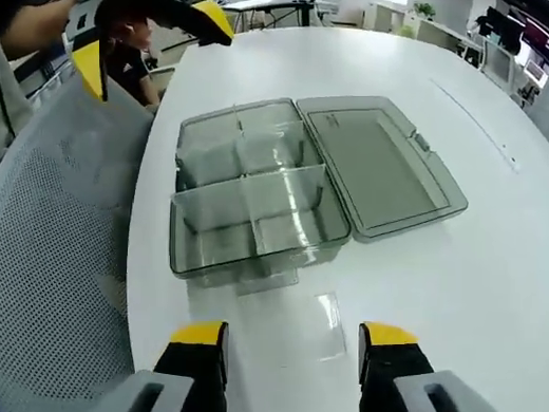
The open lid near [379, 164] sits 20.6 cm from the camera.
In this image, point [162, 111] is behind the box near [251, 202] by roughly 15.0 cm.
As the crow flies, point [194, 78] to the open lid near [379, 164] is 39.1 cm.
Between point [332, 50] and point [244, 253], the more distant from the lens is point [332, 50].
